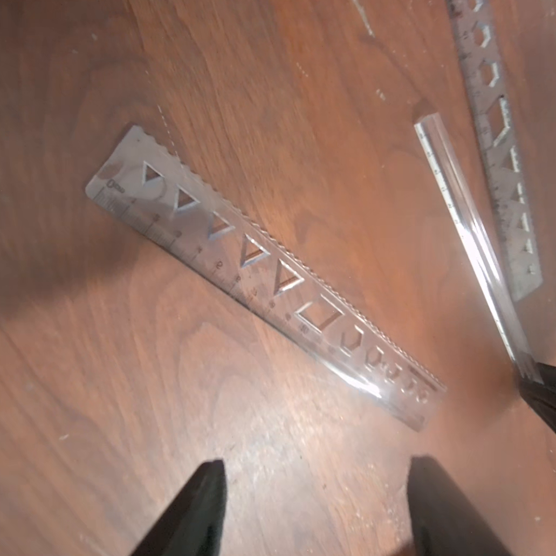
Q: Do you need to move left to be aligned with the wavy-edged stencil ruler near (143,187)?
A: yes
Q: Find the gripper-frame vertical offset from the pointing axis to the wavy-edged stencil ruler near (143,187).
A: 4.8cm up
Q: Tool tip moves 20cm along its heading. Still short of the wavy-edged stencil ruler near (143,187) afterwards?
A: no
